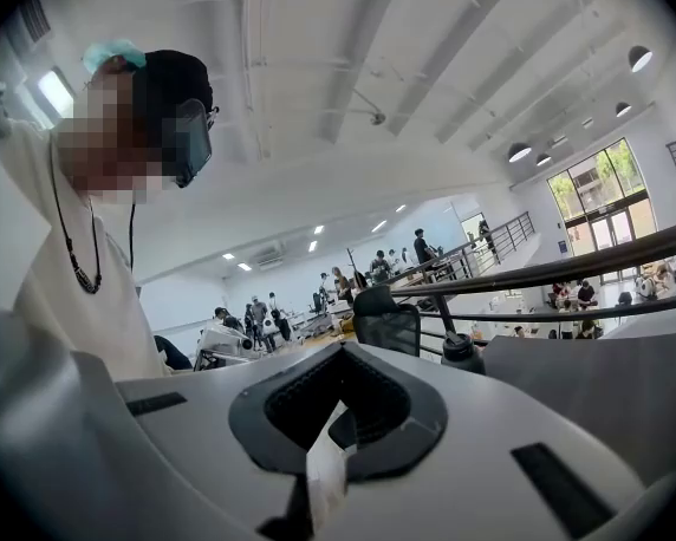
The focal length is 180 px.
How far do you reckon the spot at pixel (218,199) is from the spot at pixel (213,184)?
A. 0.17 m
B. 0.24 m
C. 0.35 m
B. 0.24 m
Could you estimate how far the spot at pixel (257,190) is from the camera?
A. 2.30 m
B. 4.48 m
A. 2.30 m
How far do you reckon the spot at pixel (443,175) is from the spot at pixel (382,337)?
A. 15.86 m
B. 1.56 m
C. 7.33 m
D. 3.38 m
D. 3.38 m
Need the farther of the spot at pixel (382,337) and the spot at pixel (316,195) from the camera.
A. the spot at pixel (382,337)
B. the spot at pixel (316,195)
B. the spot at pixel (316,195)
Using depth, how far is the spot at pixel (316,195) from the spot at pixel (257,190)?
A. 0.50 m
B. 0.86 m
B. 0.86 m
